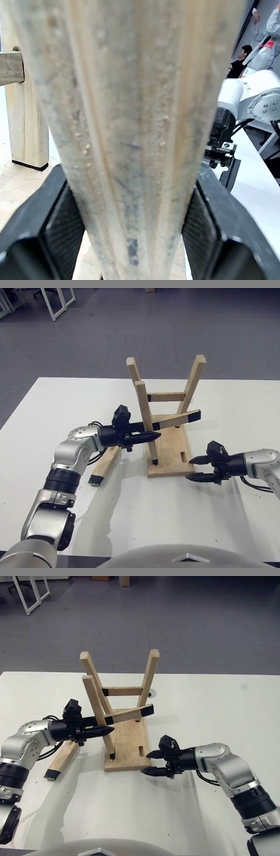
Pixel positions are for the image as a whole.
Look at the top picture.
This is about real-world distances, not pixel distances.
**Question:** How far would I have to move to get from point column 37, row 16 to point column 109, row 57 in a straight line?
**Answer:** ~27 millimetres.

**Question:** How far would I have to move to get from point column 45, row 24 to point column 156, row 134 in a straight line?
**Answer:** ~55 millimetres.

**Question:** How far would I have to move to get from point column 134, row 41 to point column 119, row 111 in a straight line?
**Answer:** ~25 millimetres.

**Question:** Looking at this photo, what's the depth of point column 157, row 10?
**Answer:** ~60 millimetres.

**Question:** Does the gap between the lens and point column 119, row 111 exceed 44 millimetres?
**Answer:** Yes.

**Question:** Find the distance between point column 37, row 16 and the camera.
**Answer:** ~62 millimetres.

